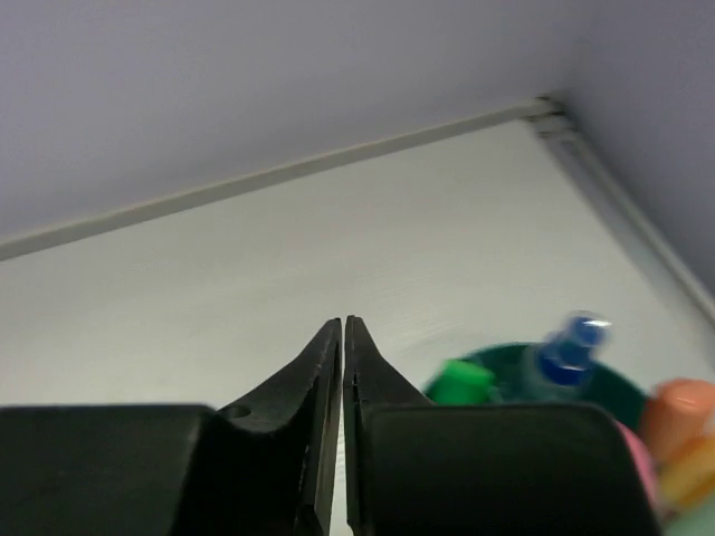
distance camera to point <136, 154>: 43 cm
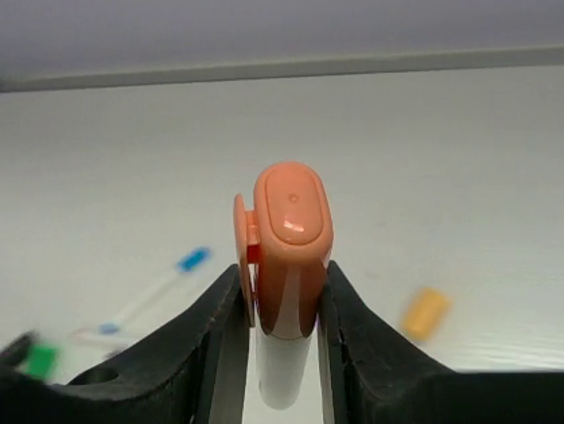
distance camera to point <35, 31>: 71 cm
